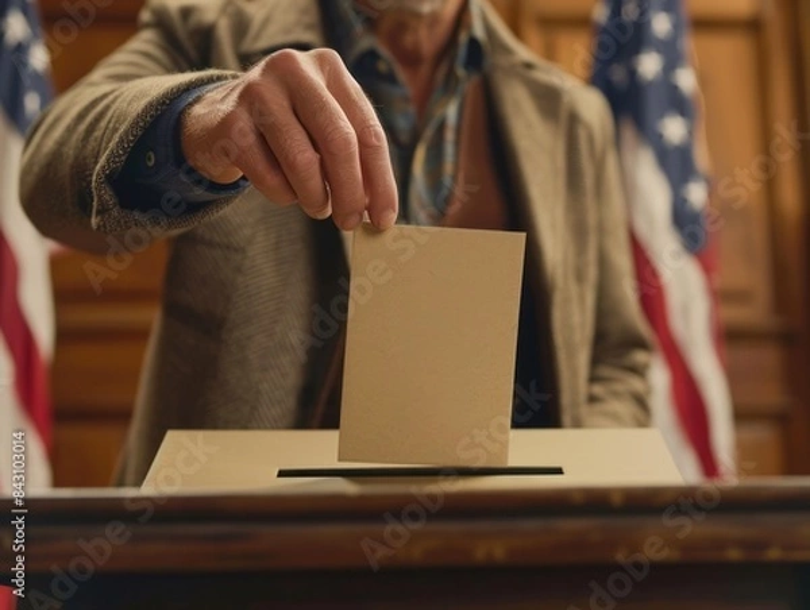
Roughly how far is the spot at (655, 508) from the white ballot box lid @ (320, 452) in the actual scene? Answer: I'd say 11.4 inches.
What's the camera depth reading for the white ballot box lid? Answer: It's roughly 38.6 inches from the lens.
Could you estimate how far the spot at (123, 61) is from the camera? Answer: That's 53.3 inches.
